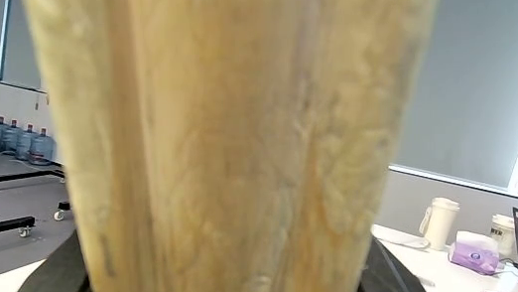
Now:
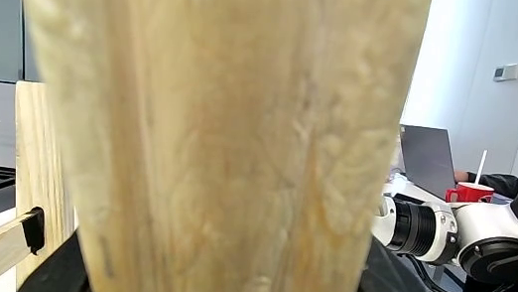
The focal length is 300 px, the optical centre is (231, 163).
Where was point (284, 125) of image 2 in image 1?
moved
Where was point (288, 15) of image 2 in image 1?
moved
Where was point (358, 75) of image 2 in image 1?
moved
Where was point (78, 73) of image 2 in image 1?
moved
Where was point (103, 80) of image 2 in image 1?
moved
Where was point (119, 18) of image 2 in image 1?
moved
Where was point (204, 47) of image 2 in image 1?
moved
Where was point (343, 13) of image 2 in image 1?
moved
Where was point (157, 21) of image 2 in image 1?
moved
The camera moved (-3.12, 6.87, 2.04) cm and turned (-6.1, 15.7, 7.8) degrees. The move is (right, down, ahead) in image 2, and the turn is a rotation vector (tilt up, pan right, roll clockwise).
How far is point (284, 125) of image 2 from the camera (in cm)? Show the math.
In image 1: it moved, so can't triangulate
Depth by eye ≈ 4.6 cm
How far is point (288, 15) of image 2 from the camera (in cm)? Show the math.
In image 1: it moved, so can't triangulate
Depth by eye ≈ 4.1 cm
